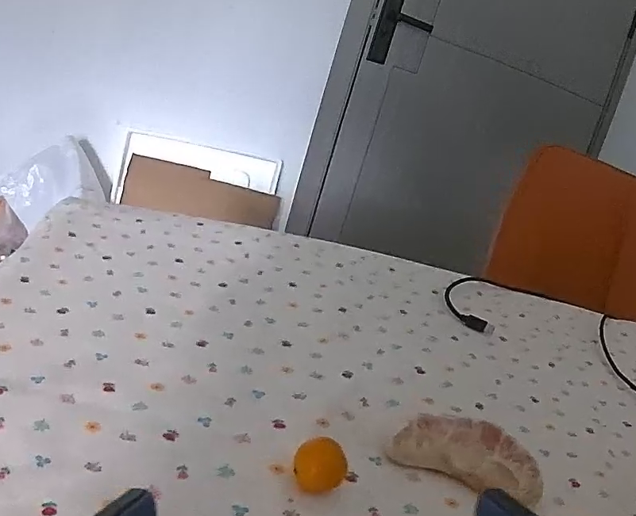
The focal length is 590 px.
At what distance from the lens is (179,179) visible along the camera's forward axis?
1.691m

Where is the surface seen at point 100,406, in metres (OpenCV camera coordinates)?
(-0.108, 0.070, 0.271)

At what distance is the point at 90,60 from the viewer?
5.251 ft

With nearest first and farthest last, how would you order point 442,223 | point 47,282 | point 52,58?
point 47,282 < point 52,58 < point 442,223

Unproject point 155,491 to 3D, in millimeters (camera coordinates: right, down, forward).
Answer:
(-70, 98, 231)

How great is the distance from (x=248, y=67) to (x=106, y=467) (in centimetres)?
156.5

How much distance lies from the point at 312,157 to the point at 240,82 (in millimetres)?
310

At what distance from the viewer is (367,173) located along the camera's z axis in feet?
5.852

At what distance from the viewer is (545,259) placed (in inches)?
29.91

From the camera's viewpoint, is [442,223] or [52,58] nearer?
[52,58]

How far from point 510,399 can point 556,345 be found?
5.78 inches

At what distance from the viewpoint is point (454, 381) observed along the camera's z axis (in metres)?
0.387

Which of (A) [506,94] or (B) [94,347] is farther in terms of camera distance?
(A) [506,94]

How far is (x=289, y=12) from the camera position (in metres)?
1.603

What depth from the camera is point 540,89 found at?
1.712 meters

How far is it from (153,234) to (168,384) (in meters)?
0.211

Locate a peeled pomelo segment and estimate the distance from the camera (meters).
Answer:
(466, 455), 0.296 meters

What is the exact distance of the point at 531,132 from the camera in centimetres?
175.9

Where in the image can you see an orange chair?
(615,241)

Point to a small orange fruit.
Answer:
[319,463]
